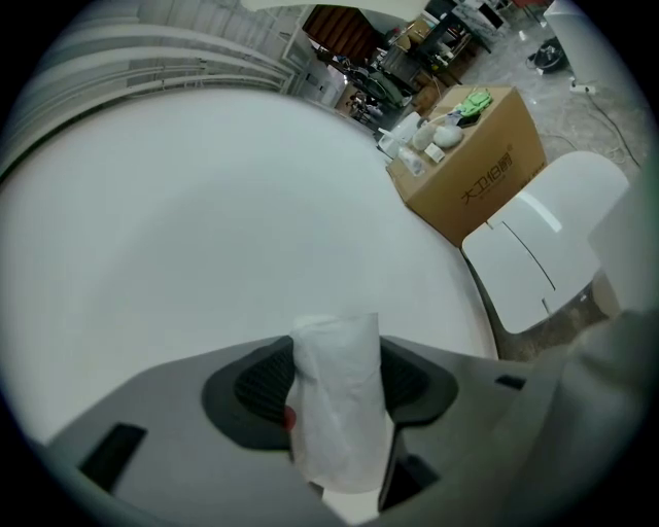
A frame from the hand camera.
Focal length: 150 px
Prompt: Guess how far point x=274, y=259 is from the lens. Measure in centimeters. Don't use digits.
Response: Twenty-two centimetres.

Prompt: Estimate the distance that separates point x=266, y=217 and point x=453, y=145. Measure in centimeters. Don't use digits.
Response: Eighty-six centimetres.

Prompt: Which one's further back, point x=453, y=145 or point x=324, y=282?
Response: Point x=453, y=145.

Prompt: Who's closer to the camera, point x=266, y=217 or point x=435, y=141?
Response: Point x=266, y=217.

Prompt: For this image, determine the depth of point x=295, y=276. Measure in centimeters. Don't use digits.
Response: Twenty-two centimetres.

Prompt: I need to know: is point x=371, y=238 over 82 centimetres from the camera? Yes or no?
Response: No.

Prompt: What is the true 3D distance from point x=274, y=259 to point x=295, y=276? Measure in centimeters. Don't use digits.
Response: Four centimetres.

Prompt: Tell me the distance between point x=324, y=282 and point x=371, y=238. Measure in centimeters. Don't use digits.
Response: Twenty centimetres.

